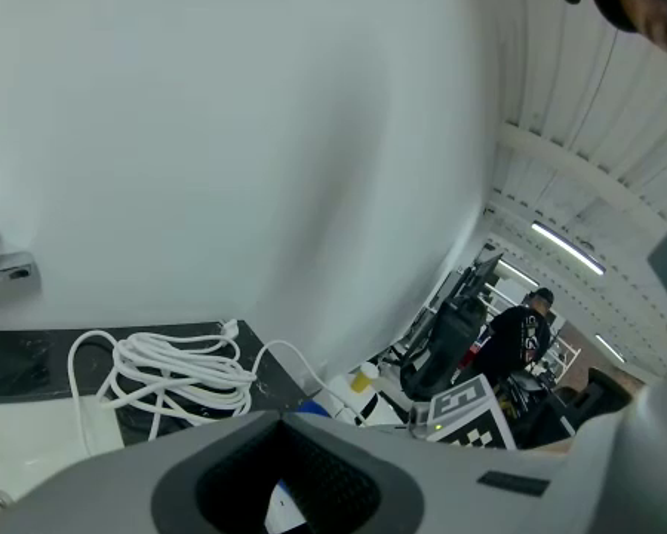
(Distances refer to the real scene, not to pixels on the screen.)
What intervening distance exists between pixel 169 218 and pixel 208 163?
0.333 feet

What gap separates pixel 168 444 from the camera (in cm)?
4.7

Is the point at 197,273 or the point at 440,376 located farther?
the point at 440,376

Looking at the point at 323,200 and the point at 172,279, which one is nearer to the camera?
the point at 172,279

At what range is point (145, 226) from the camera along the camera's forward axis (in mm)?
254

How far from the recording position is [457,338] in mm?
1595

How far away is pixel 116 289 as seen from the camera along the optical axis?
0.802 ft

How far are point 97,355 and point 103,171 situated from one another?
28.1 centimetres

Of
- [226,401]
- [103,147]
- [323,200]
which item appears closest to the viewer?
[103,147]

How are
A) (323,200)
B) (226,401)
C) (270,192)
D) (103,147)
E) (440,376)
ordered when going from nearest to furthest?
(103,147) < (226,401) < (270,192) < (323,200) < (440,376)

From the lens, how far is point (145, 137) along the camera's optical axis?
0.678ft

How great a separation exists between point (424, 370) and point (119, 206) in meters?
2.01

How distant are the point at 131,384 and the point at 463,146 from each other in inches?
55.67

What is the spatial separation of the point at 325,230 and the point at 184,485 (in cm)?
56.6

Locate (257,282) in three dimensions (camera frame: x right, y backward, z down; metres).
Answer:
(-0.173, -0.490, 0.033)

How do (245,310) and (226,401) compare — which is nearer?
(226,401)

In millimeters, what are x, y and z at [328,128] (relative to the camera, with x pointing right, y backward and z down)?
(-1, -420, -273)

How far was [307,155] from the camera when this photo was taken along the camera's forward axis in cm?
41.9

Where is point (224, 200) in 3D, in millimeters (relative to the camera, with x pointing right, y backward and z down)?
(-175, -340, -115)

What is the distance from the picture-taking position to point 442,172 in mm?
956

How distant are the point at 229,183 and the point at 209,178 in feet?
0.11

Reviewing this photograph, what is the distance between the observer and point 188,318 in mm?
379

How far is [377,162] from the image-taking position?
58.7 centimetres
